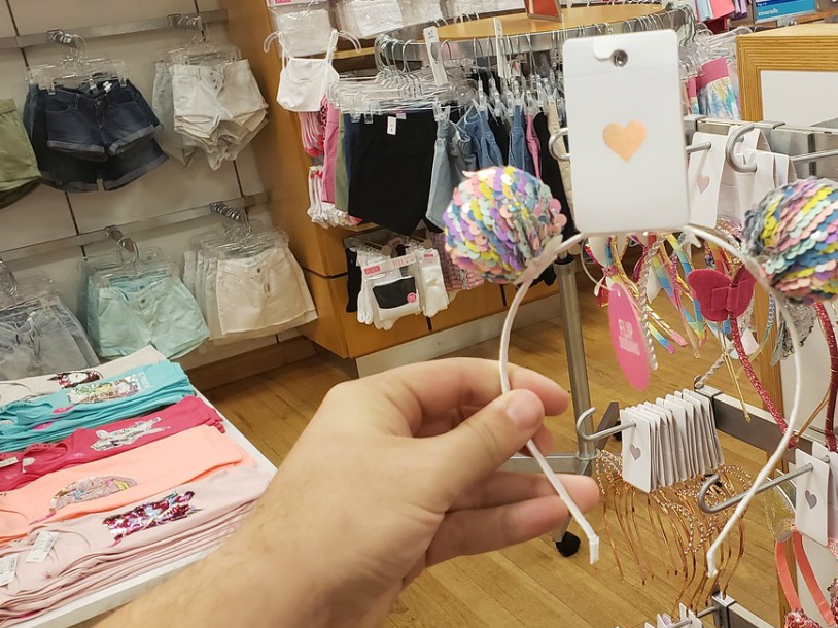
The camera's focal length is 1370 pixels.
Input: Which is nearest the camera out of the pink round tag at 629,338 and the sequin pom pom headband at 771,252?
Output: The closer one is the sequin pom pom headband.
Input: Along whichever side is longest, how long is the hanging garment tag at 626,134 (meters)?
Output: 0.086 m or so.
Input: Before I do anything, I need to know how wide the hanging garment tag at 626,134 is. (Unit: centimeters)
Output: 4.8 cm or so.
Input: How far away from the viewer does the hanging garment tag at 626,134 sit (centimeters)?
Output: The depth is 59.8 cm.
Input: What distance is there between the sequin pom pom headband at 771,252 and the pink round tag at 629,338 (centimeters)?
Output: Just about 32.3 cm.
